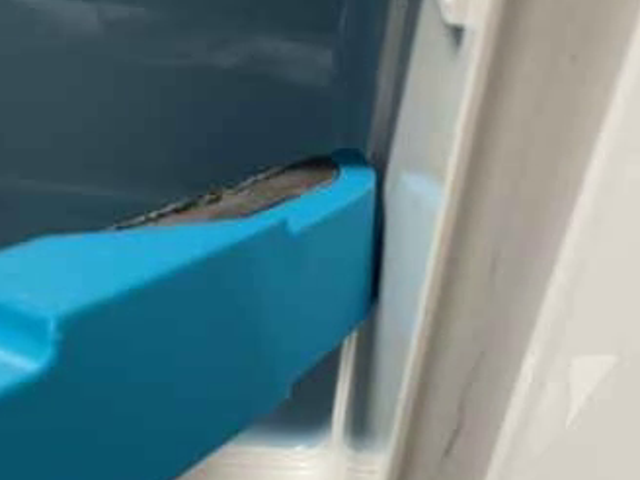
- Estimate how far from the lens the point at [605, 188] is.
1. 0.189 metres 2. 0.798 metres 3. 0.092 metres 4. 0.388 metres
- 3.
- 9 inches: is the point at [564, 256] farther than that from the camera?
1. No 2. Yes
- 1.
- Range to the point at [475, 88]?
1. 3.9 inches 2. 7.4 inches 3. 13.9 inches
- 1.
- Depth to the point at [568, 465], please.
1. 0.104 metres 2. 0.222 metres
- 1.
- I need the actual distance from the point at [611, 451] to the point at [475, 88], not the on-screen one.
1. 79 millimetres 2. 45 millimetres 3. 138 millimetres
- 2.
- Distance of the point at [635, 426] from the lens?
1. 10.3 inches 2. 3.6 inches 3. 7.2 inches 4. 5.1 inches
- 2.
